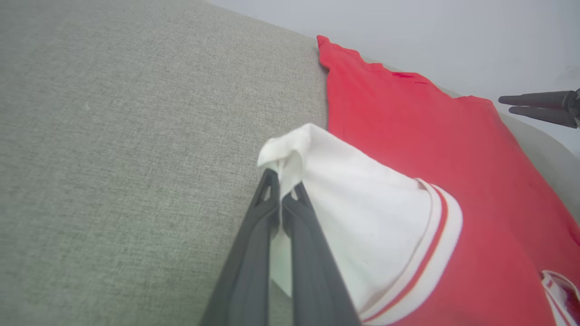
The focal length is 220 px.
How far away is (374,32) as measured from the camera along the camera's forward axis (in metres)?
0.502

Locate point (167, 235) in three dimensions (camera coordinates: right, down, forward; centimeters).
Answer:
(-6.9, 4.6, 12.7)

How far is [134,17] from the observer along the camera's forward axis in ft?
0.791

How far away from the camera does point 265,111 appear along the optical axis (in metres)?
0.207

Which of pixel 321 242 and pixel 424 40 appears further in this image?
pixel 424 40

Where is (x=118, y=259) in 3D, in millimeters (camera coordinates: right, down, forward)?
(-90, 55, 114)

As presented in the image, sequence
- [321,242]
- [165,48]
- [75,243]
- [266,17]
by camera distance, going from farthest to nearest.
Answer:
1. [266,17]
2. [165,48]
3. [75,243]
4. [321,242]

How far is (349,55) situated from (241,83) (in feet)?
0.609

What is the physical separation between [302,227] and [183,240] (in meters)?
0.090

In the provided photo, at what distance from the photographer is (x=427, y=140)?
0.887ft

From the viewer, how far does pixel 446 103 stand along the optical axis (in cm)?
34.3

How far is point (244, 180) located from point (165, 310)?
0.276 feet

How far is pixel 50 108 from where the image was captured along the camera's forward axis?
0.149 m

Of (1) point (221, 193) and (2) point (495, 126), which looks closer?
(1) point (221, 193)

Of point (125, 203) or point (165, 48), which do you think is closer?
point (125, 203)

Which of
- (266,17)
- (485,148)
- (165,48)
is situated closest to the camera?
(165,48)

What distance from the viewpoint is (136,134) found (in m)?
0.156

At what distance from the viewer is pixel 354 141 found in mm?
218

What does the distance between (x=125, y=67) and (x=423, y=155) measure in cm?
31.1

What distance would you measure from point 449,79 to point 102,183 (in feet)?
2.396

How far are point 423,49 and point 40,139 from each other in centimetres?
66.3

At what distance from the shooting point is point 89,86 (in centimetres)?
16.9

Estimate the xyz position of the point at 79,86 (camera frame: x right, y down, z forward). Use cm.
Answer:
(-16.1, -5.3, 16.6)
